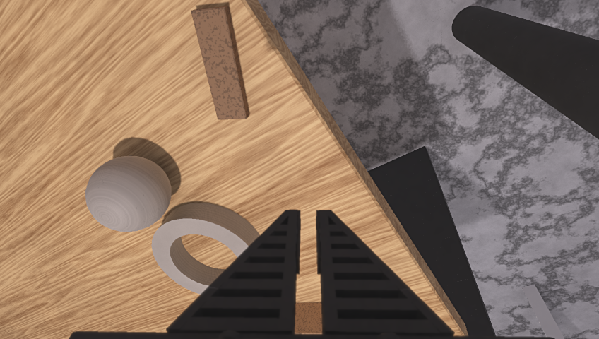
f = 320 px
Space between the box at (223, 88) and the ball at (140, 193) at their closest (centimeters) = 7.3
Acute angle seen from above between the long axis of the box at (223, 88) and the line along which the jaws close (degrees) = 85
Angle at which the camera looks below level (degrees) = 57
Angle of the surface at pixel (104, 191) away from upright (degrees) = 52
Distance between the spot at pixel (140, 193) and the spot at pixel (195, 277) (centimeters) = 13.8
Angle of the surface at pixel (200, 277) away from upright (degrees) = 0
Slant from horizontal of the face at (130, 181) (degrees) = 64
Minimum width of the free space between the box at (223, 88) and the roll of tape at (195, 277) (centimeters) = 9.8
